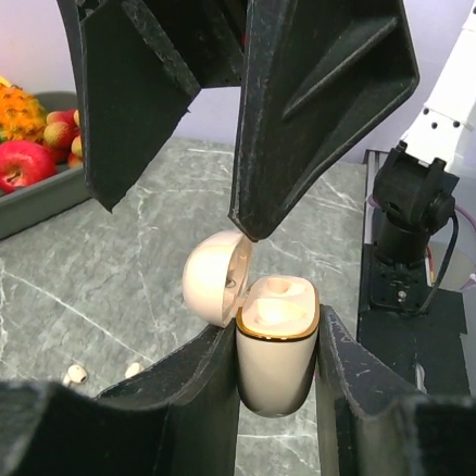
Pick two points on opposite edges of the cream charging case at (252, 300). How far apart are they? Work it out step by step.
True size ≈ 5.0 cm
Opposite edges: (214, 234), (307, 393)
Apparent size = √((307 − 214)² + (393 − 234)²) = 184 px
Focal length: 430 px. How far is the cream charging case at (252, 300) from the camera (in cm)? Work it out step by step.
Depth = focal length × true size ÷ apparent size = 430 × 5.0 ÷ 184 = 11.7 cm
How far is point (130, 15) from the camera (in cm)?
17.1
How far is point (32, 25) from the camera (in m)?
0.72
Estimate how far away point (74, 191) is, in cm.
56.8
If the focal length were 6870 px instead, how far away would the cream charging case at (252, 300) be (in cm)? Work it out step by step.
Depth = focal length × true size ÷ apparent size = 6870 × 5.0 ÷ 184 = 186.7 cm
